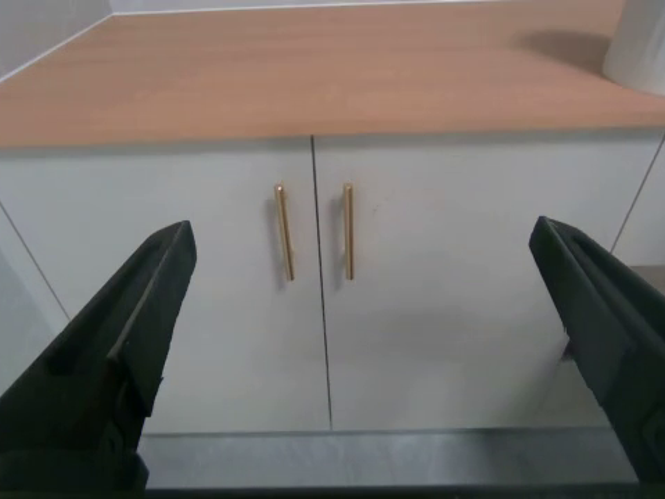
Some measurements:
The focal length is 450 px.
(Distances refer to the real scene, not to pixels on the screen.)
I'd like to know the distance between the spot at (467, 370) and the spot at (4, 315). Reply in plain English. Straight-line distance, the spot at (467, 370) to the spot at (4, 315): 74.5 cm.
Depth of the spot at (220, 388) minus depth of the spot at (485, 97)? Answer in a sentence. The spot at (220, 388) sits deeper in the scene than the spot at (485, 97), by 32.0 cm.
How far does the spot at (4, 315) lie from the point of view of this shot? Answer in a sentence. The spot at (4, 315) appears at a camera distance of 62.5 cm.
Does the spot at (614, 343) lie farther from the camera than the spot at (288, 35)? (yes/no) no
